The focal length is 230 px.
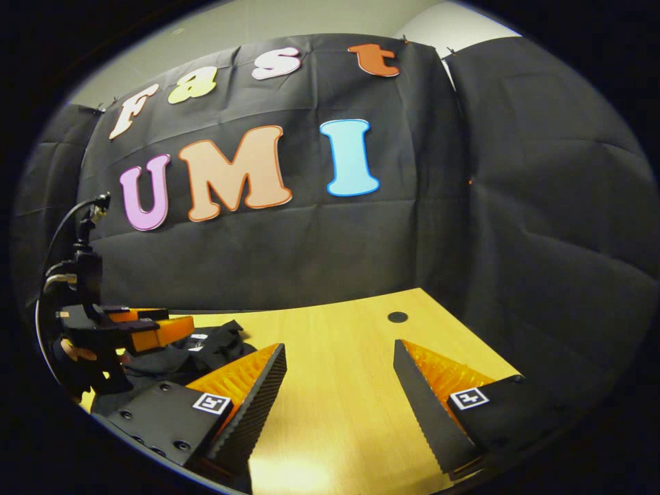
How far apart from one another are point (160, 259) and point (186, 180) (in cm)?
33.7

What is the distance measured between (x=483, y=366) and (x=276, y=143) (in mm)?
827

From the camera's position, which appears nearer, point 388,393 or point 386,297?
point 388,393

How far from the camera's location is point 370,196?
0.68m

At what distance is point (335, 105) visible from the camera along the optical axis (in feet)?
2.03

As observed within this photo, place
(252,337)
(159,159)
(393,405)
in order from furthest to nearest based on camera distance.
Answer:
(159,159) > (252,337) > (393,405)

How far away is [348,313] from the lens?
0.56m

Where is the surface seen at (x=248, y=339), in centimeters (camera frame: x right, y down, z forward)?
(-19.5, 24.2, 46.7)

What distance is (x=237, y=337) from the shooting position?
47.0cm

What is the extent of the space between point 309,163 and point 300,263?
0.36 metres

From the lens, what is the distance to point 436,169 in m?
0.68

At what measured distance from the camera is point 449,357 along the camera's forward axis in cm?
33.2

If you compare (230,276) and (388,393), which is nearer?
(388,393)

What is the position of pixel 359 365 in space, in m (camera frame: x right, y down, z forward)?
(0.054, 0.241, 0.357)

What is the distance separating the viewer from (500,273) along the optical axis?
2.127 feet

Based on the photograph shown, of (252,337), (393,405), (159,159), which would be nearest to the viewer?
(393,405)

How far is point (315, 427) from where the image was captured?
0.710 ft

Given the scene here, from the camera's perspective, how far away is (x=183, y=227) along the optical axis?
2.141 ft

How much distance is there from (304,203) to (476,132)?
70.6 centimetres

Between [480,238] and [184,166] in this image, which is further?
[480,238]

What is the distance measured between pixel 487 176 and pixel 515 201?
149mm

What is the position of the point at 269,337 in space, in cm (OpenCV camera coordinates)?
(-14.2, 23.5, 47.5)

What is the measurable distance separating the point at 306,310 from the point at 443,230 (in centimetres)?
54.9
